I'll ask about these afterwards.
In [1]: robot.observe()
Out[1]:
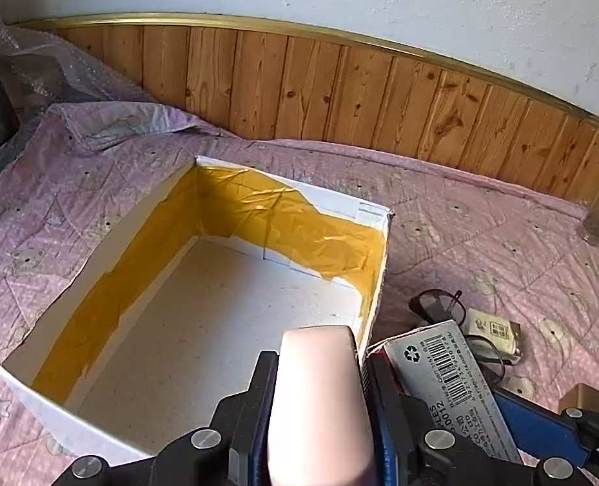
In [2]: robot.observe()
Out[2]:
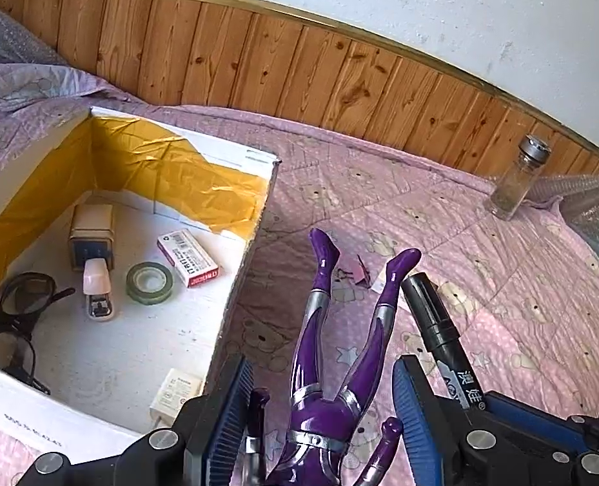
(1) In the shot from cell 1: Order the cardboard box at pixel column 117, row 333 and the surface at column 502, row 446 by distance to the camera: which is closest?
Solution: The surface at column 502, row 446
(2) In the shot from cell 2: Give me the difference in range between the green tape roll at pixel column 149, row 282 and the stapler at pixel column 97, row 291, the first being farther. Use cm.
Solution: 6.6 centimeters
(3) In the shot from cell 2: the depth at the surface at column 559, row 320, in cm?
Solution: 54.6 centimeters
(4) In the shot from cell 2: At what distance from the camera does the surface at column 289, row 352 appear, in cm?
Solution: 37.0 centimeters
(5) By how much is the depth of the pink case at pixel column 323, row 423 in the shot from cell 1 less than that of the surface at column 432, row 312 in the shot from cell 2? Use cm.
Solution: 8.1 centimeters
